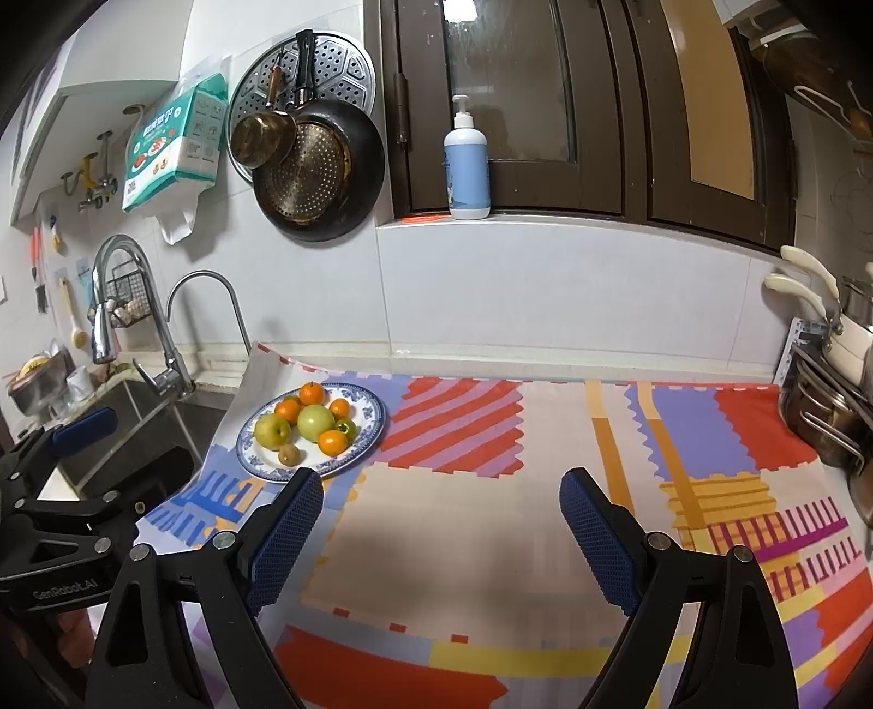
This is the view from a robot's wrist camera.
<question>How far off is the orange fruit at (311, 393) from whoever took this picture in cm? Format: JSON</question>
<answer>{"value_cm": 47.9}</answer>
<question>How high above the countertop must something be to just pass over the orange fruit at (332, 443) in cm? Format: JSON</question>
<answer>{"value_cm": 3.0}</answer>
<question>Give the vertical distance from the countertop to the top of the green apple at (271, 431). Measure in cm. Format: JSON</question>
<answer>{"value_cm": 4.7}</answer>
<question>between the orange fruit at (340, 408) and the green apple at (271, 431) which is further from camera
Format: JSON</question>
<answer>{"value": "orange fruit"}</answer>
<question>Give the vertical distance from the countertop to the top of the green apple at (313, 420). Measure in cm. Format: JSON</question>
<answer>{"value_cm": 4.7}</answer>
